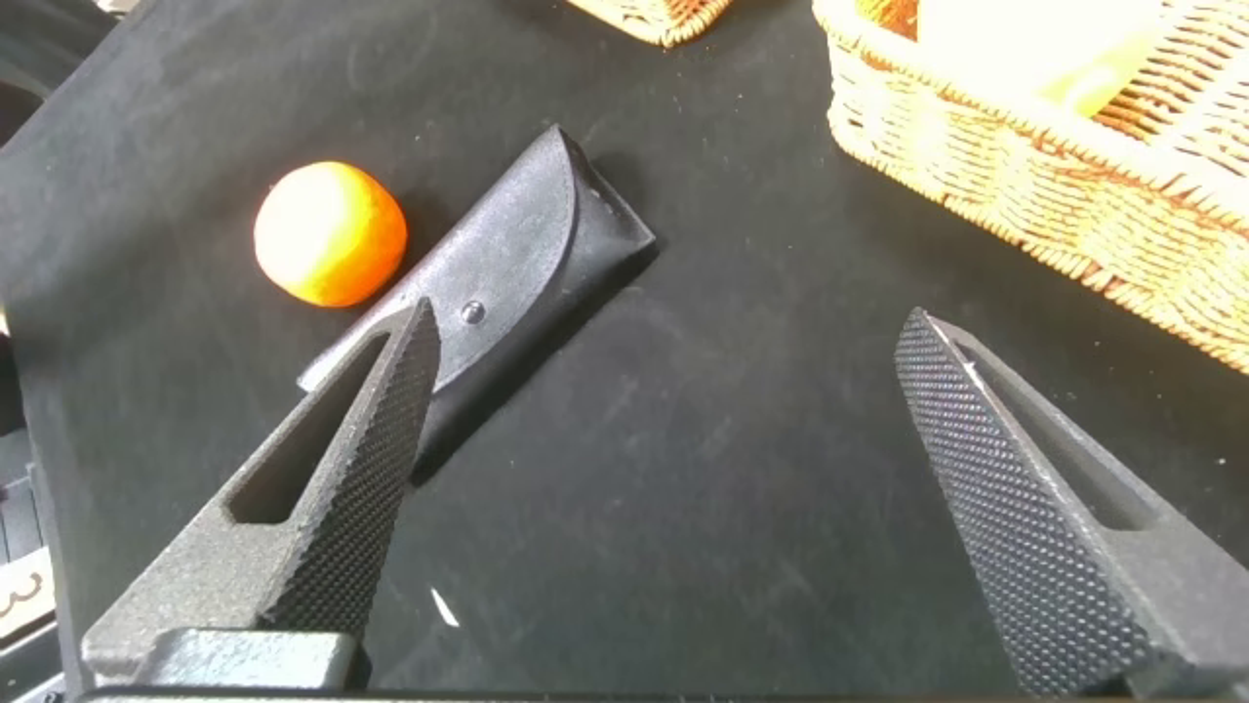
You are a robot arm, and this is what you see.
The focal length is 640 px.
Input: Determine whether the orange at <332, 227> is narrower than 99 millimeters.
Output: yes
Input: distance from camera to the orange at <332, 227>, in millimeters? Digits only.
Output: 311
